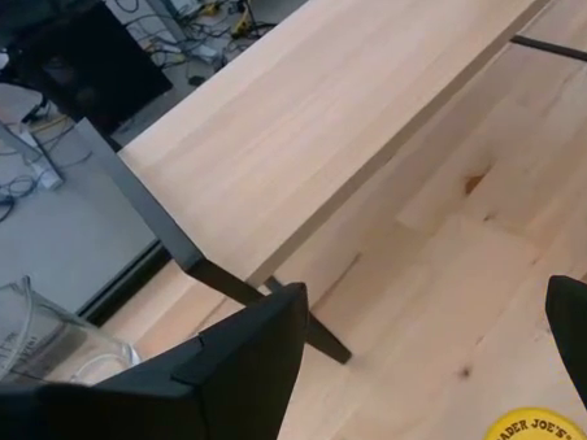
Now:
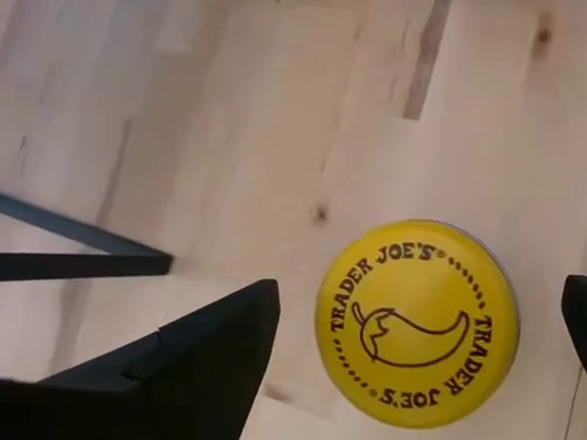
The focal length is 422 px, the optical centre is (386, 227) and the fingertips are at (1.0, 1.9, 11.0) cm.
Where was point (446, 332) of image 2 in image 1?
out of view
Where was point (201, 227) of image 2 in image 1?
[380, 343]
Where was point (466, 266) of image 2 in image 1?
out of view
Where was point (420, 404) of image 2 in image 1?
out of view
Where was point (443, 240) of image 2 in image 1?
[571, 430]
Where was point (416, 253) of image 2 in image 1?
[554, 431]
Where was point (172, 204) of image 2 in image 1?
[365, 318]
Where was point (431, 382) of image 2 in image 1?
out of view
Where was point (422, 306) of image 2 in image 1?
out of view
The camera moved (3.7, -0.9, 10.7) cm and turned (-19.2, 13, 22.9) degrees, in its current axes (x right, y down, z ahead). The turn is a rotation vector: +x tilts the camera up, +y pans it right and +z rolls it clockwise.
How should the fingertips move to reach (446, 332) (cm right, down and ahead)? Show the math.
Same point in image 1: out of view, so can't triangulate
Depth ≈ 9.4 cm
Right of the camera = (x - centre x) * depth / focal length = (446 - 386) * 9.4 / 422 = 1.3 cm
Down from the camera = (y - centre y) * depth / focal length = (332 - 227) * 9.4 / 422 = 2.3 cm
From the fingertips = (right, down, depth) - fingertips = (1.3, 2.3, 9.4) - (1.0, 1.9, 11.0) = (0.3, 0.4, -1.6) cm
If I closed now, would that point be between the fingertips? yes
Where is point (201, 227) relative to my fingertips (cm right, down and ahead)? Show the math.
Same point in image 1: (380, 343)
Lens distortion: small
Without the rotation = (380, 343) rotated by (19.2, -13, -22.9) degrees = (303, 215)
Disparity in x = 303 - 201 = 102 px
Pixels from centre = 303 - 386 = -83 px
Depth = (focal length * move right - pixels from centre * move ahead) / disparity = (422 * 3.7 - (-83) * 10.7) / 102 = (1561.4 - (-888.1)) / 102 = 2449.5 / 102 = 24.0 cm
Right of the camera = (x - centre x) * depth / focal length = (201 - 386) * 24.0 / 422 = -10.5 cm
Down from the camera = (y - centre y) * depth / focal length = (227 - 227) * 24.0 / 422 = 0.0 cm
From the fingertips = (right, down, depth) - fingertips = (-10.5, 0.0, 24.0) - (1.0, 1.9, 11.0) = (-11.5, -1.9, 13.0) cm
If I closed now, would that point be between the fingertips? no
